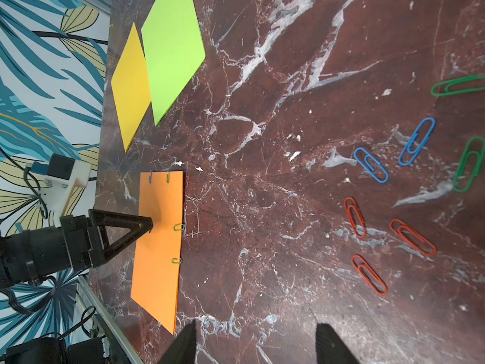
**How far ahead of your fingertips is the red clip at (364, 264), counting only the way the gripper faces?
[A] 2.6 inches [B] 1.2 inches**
A

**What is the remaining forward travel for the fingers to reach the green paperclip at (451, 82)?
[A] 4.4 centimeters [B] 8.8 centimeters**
B

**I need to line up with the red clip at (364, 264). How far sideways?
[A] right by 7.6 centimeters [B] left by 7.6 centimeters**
A

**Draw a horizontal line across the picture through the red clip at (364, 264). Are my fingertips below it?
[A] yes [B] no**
A

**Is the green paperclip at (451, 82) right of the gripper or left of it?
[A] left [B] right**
B

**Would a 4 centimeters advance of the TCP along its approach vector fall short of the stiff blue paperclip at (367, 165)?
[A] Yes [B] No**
A

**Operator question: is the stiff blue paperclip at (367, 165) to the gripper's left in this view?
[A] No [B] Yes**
A

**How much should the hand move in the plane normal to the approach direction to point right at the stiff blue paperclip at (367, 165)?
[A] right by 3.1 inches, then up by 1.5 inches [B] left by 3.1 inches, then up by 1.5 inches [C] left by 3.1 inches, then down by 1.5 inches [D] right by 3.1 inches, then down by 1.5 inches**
A

